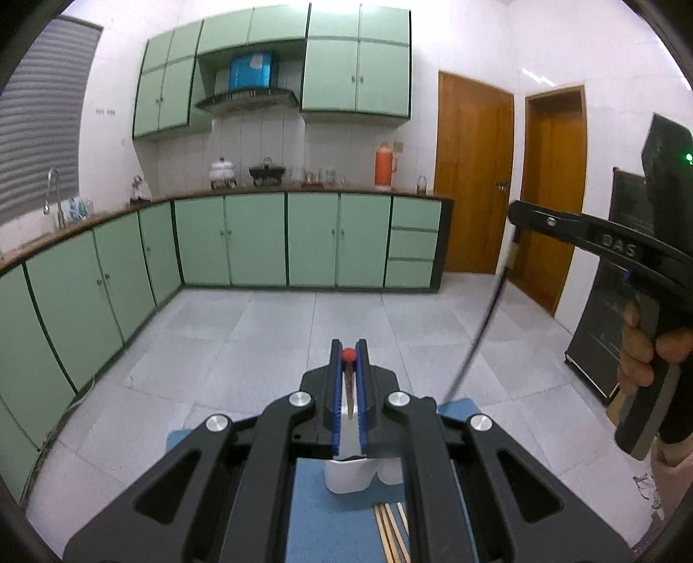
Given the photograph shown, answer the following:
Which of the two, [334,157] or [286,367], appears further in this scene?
[334,157]

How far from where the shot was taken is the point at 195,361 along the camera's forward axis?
3.900ft

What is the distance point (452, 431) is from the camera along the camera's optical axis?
6.6 centimetres

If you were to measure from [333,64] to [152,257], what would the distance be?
1856 millimetres

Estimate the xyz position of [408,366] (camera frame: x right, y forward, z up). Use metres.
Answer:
(0.309, 1.290, -0.422)

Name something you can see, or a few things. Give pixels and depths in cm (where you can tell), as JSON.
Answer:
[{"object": "red-tipped wooden chopstick", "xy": [348, 381]}, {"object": "dark cabinet", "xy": [607, 329]}, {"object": "white two-compartment holder", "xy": [347, 477], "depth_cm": 24.3}, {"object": "black chopstick", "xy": [481, 329]}, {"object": "grey tiled floor", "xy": [260, 329], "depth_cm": 152.2}, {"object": "blue mat", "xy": [312, 511], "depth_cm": 25.7}]

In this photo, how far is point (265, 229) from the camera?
5.945ft

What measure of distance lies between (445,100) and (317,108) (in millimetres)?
1243

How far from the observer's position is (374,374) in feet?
0.302

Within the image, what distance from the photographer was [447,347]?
143.6 cm

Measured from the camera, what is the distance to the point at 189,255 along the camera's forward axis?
72.79 inches

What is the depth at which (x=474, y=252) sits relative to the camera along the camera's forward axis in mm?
2530

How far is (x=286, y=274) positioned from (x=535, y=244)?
238.6 cm

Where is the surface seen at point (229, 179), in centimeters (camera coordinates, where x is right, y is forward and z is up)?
(-93.7, 184.8, 82.7)

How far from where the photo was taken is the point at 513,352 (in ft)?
4.497

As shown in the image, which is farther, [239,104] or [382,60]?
[239,104]

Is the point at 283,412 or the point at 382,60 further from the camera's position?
the point at 382,60
